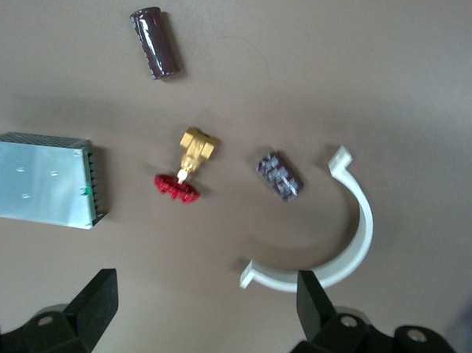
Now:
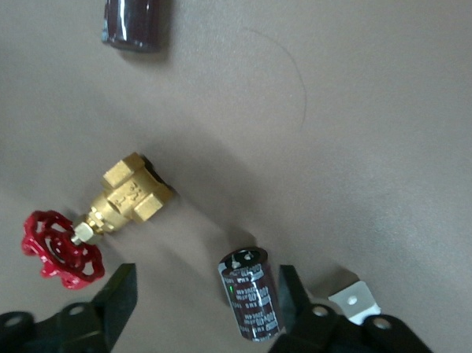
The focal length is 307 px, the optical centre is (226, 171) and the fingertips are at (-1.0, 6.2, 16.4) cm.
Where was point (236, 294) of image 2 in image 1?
[269, 178]
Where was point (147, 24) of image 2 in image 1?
[171, 62]
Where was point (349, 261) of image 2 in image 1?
[330, 138]
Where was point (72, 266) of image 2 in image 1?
[183, 193]
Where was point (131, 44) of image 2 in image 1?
[167, 75]
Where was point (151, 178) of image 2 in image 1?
[203, 137]
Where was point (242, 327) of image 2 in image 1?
[280, 196]
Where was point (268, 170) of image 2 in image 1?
[262, 107]
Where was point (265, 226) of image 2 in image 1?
[274, 138]
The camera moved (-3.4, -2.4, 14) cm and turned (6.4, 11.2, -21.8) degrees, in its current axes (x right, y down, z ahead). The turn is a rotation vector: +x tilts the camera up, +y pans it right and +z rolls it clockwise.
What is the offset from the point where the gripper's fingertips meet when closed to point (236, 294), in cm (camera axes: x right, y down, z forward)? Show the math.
Same point in image 1: (269, 178)
Lens distortion: small
Corrected for the turn = (269, 178) rotated by (-6.4, -11.2, 21.8) degrees = (198, 216)
Disparity in y = 216 - 294 = -78 px
Pixels from centre = 216 - 171 = 45 px
Depth = (focal length * move down - pixels from centre * move ahead) / disparity = (307 * (-2.4) - 45 * 14) / (-78) = (-736.8 - 630) / (-78) = -1366.8 / (-78) = 17.5 cm
Right of the camera = (x - centre x) * depth / focal length = (236 - 226) * 17.5 / 307 = 0.6 cm
Down from the camera = (y - centre y) * depth / focal length = (294 - 171) * 17.5 / 307 = 7.0 cm
From the fingertips = (right, down, depth) - fingertips = (0.6, 7.0, 17.5) - (-1.0, 6.2, 16.4) = (1.6, 0.8, 1.1) cm
Between the fingers? maybe
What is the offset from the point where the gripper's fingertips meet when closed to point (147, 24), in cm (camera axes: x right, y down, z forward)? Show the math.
Same point in image 1: (171, 62)
Lens distortion: small
Corrected for the turn = (171, 62) rotated by (-6.4, -11.2, 21.8) degrees = (150, 71)
Disparity in y = 71 - 24 = 47 px
Pixels from centre = 71 - 171 = -100 px
Depth = (focal length * move down - pixels from centre * move ahead) / disparity = (307 * (-2.4) - (-100) * 14) / 47 = (-736.8 - (-1400)) / 47 = 663.2 / 47 = 14.1 cm
Right of the camera = (x - centre x) * depth / focal length = (147 - 226) * 14.1 / 307 = -3.6 cm
Down from the camera = (y - centre y) * depth / focal length = (24 - 171) * 14.1 / 307 = -6.8 cm
From the fingertips = (right, down, depth) - fingertips = (-3.6, -6.8, 14.1) - (-1.0, 6.2, 16.4) = (-2.6, -13.0, -2.3) cm
Between the fingers? no
